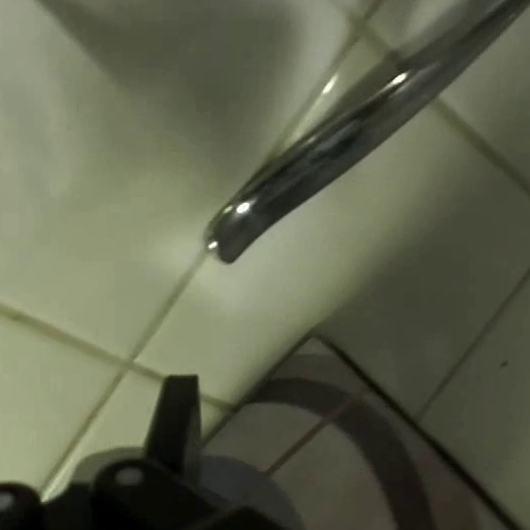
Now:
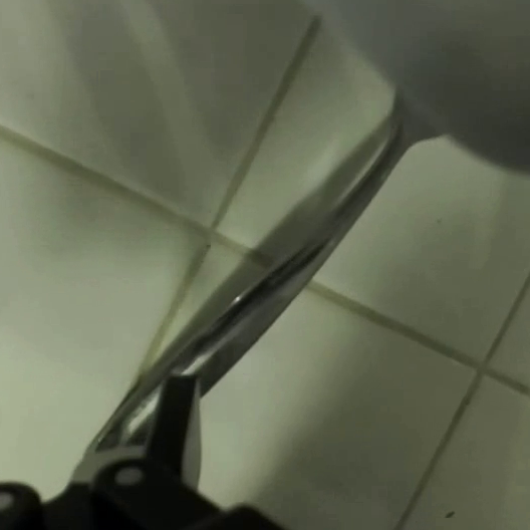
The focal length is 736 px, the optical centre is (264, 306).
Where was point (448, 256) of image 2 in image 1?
out of view
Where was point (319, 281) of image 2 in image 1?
[444, 98]
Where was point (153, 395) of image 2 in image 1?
[278, 177]
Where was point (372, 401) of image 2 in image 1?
[464, 232]
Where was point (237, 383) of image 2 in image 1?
[352, 185]
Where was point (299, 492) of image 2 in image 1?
[382, 307]
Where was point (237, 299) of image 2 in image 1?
[370, 98]
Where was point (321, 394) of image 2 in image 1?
[421, 215]
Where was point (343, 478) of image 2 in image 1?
[422, 303]
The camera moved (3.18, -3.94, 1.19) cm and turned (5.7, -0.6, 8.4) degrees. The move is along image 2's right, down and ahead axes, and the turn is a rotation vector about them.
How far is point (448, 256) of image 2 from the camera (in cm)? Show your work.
Same point in image 1: out of view, so can't triangulate
Depth by eye ~ 22.8 cm
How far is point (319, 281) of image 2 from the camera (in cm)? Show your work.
Same point in image 1: (444, 98)
Lens distortion: small
With the camera's turn undone = (444, 98) rotated by (-5.7, 0.6, -8.4) degrees = (421, 151)
Parallax in y = 151 - 281 = -130 px
Pixels from centre = 151 - 306 = -155 px
Depth = (focal length * move down - pixels from centre * move ahead) / parallax = (736 * (-3.94) - (-155) * 1.19) / (-130) = (-2899.84 - (-184.45)) / (-130) = -2715.39 / (-130) = 20.9 cm
